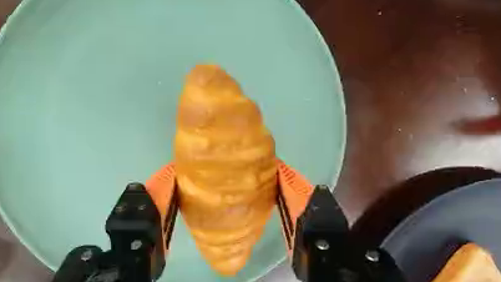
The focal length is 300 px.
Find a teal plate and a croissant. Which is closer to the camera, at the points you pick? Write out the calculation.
Teal plate: pixel (86, 65), depth: about 20.3 cm
Croissant: pixel (224, 159), depth: about 15.2 cm
Comparison: 15.2 < 20.3
Closer: croissant
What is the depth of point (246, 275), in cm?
23.2
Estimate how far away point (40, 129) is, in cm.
20.4
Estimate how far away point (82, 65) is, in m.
0.20
